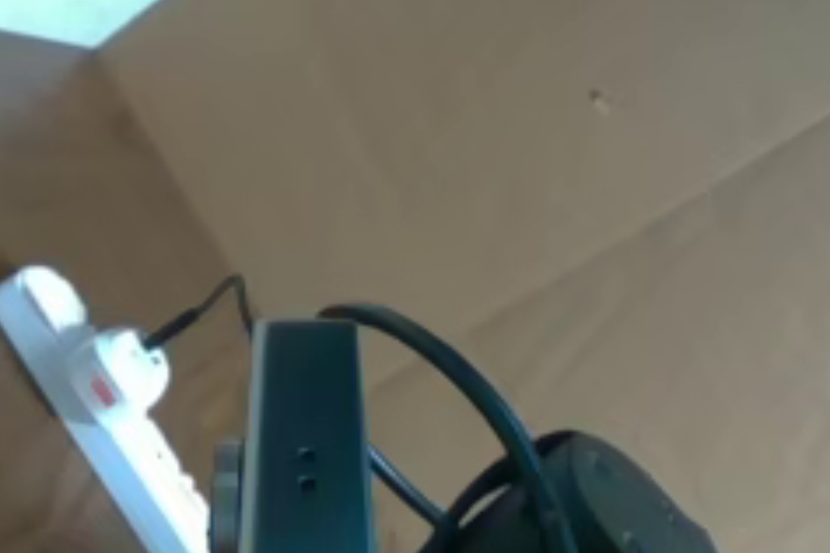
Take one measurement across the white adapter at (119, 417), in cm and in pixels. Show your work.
Real span ≈ 6.1 cm
Endpoints: (77, 446), (162, 390)
Apparent span = sqrt((162 - 77)^2 + (446 - 390)^2) = 102 px
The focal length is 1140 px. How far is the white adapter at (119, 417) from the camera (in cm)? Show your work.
Depth = focal length * real span / apparent span = 1140 * 6.1 / 102 = 68.2 cm
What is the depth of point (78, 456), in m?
0.678
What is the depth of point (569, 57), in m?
0.974
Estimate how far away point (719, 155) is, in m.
0.952
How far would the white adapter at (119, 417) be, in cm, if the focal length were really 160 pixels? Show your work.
Depth = focal length * real span / apparent span = 160 * 6.1 / 102 = 9.6 cm
